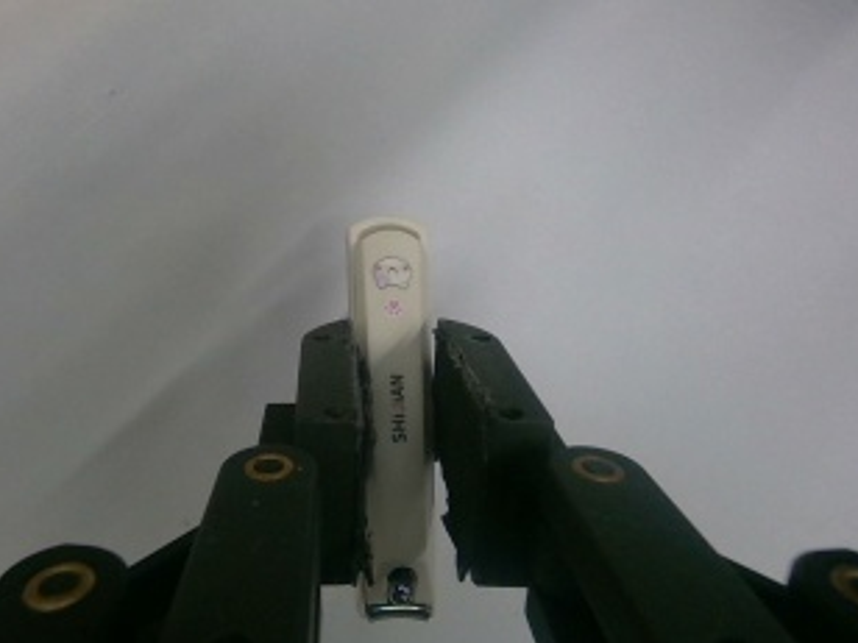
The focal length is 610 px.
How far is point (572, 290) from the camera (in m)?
0.16
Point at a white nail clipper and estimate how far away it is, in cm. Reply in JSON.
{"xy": [385, 240], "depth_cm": 9.2}
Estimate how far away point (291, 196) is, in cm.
15.2
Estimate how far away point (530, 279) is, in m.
0.15
